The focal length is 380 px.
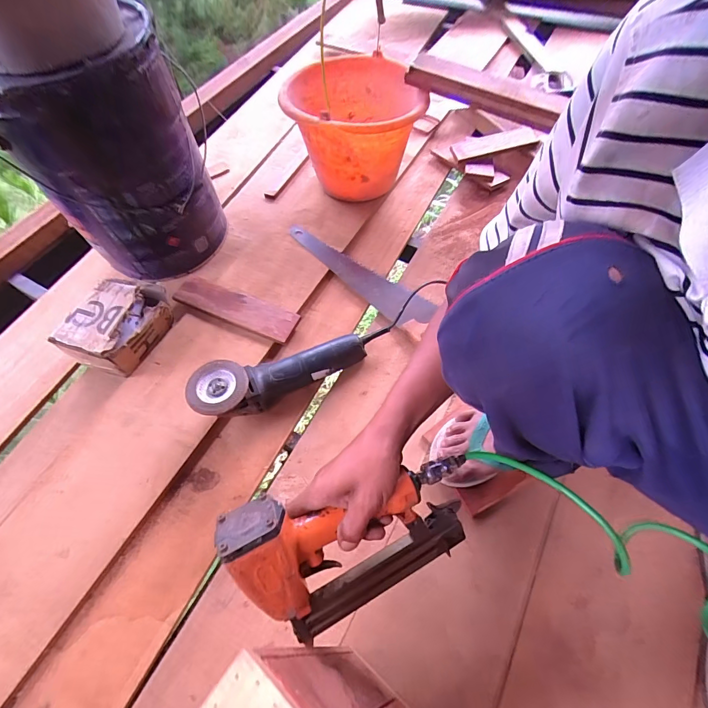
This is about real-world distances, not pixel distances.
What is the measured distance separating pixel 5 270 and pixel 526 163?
1.119 metres

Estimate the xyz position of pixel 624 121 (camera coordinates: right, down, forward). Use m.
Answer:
(0.142, -0.122, 0.198)

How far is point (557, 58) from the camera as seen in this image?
1.083 metres

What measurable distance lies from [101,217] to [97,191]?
0.048 metres

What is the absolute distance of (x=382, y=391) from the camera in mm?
651

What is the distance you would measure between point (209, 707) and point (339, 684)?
0.133m

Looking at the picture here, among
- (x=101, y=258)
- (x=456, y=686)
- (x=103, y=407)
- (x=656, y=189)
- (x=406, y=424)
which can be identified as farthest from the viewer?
(x=101, y=258)

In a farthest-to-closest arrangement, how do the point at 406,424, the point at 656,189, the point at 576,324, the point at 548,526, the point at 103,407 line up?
the point at 103,407 → the point at 548,526 → the point at 406,424 → the point at 656,189 → the point at 576,324

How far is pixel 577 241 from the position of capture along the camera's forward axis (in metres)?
0.194

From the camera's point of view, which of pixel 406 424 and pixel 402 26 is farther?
pixel 402 26

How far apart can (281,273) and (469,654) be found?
682mm

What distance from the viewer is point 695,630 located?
46.3 cm

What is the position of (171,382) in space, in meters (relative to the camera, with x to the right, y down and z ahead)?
(-0.316, 0.049, 0.650)

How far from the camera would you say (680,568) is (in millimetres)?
497

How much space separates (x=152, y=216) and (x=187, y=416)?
0.344 meters

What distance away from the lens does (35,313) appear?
2.383 ft

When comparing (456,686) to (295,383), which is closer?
(456,686)

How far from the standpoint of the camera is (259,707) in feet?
0.779

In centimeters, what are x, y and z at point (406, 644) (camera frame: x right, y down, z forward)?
(6.7, 37.1, 48.1)

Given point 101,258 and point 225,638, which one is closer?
point 225,638

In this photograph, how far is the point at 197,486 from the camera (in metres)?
0.581

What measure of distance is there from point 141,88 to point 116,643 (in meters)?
0.739

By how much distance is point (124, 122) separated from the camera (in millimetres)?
521
